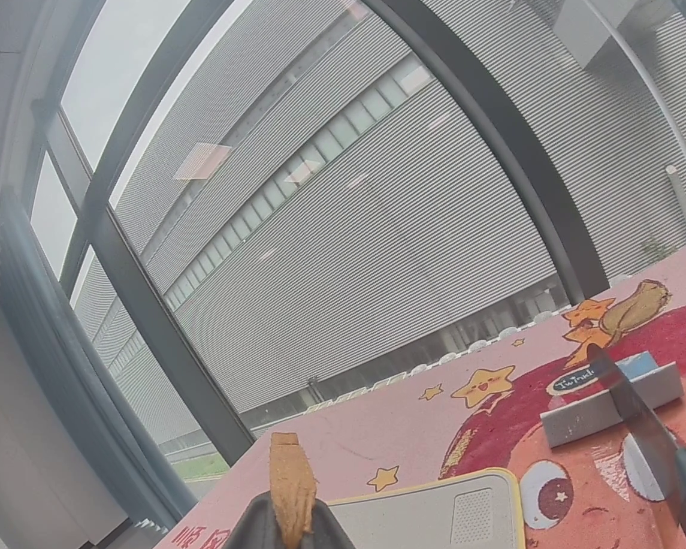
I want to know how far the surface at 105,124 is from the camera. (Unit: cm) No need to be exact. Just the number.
123
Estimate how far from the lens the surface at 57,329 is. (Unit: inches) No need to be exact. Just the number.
54
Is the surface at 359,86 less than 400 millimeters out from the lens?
no
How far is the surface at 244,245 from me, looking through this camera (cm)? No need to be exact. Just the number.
108
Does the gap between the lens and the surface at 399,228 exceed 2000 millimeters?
no
